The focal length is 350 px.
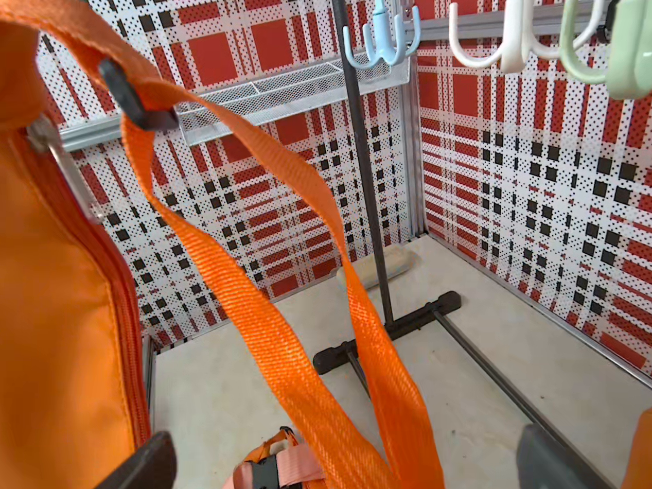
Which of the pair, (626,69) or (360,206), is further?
(360,206)

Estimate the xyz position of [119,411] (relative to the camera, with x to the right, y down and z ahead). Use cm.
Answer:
(-12.1, 9.2, 20.6)

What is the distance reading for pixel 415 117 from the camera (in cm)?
82.7

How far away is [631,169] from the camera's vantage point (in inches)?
17.69

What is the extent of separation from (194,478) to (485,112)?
2.480ft

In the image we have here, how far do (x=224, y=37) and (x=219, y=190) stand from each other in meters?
0.27

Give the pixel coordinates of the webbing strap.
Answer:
(268,301)

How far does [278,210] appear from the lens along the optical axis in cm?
81.9

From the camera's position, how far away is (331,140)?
0.81 metres

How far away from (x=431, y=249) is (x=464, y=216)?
0.11 meters

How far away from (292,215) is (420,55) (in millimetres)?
431

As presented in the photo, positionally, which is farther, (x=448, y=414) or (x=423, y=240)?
(x=423, y=240)

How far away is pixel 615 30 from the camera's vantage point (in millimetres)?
152

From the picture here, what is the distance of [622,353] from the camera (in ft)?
1.82

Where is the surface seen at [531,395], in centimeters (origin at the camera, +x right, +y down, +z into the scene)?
(31.5, 21.5, 50.8)

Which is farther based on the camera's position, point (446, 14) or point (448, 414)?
point (446, 14)

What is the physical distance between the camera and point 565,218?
0.57 m

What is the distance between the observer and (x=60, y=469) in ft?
0.68
